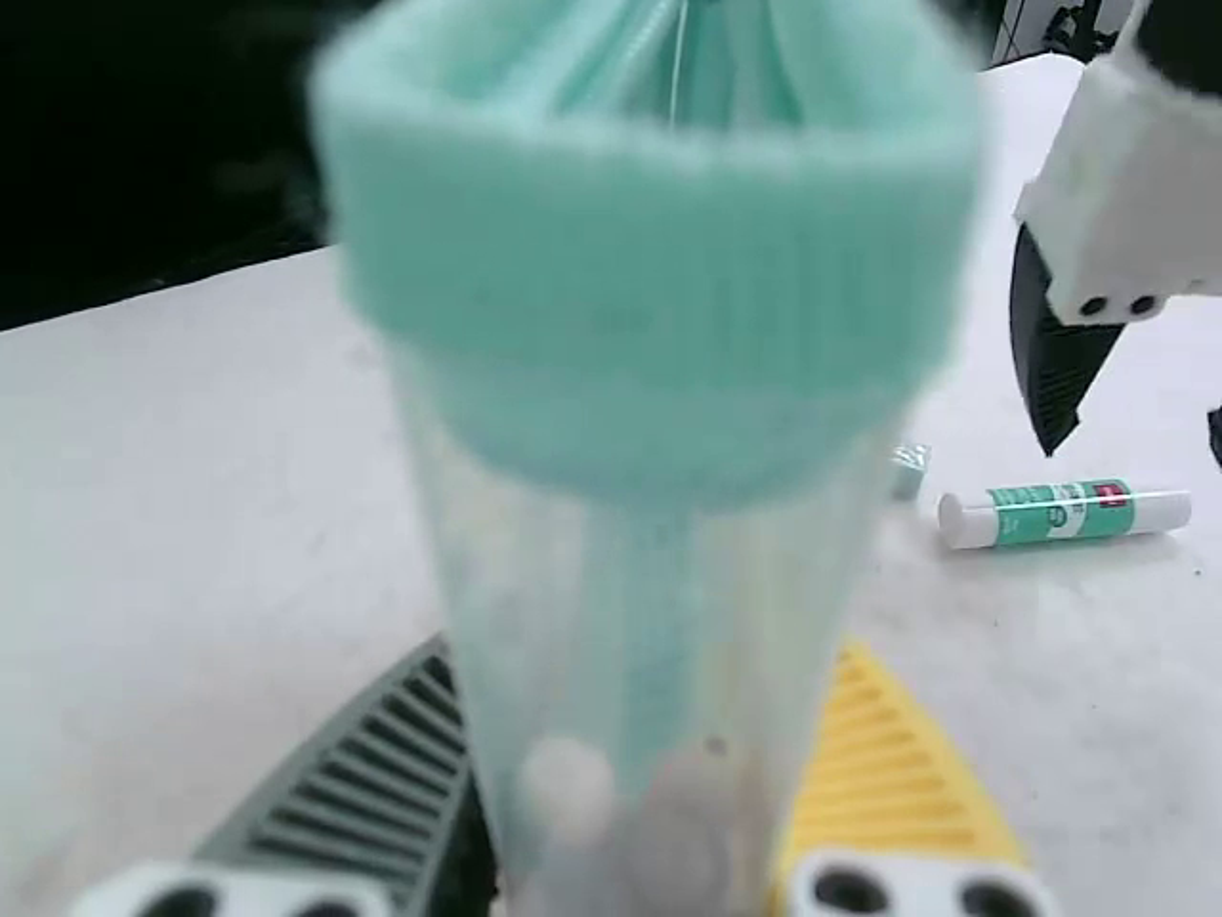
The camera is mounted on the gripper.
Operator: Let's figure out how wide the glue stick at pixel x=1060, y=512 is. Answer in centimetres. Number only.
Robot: 1.8
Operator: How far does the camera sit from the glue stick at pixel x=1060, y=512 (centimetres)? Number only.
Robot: 28.2
